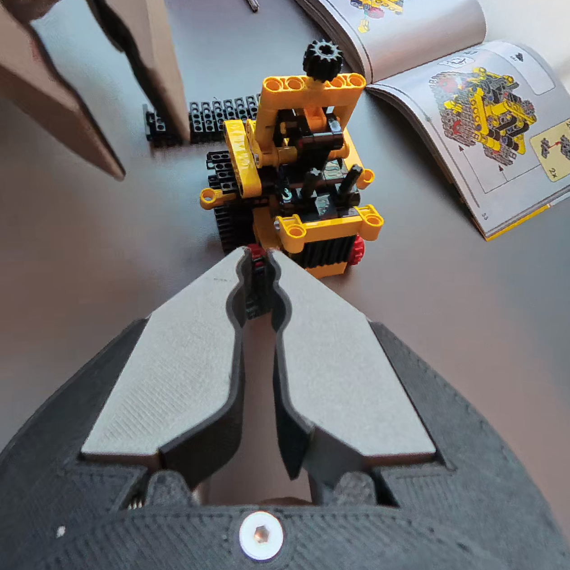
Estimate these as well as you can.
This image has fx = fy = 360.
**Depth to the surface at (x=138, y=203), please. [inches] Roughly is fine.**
Roughly 7 in.

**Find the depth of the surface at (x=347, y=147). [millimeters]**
It's about 154 mm away.

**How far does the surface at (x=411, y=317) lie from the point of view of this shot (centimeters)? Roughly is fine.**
Estimated at 18 cm.

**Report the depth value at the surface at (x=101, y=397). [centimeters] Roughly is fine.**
About 7 cm from the camera.

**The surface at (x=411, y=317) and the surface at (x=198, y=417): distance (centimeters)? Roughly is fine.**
Estimated: 14 cm.

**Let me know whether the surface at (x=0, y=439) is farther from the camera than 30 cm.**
No

